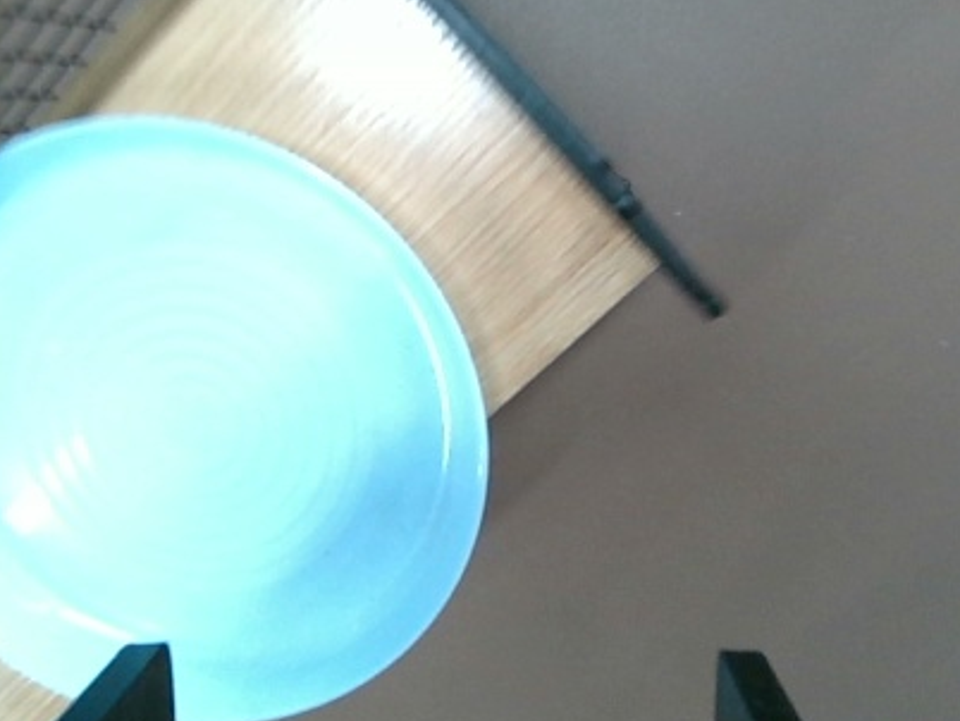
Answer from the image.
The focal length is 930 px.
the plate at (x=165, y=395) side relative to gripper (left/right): left
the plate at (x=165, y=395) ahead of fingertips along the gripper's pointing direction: 11.6 cm
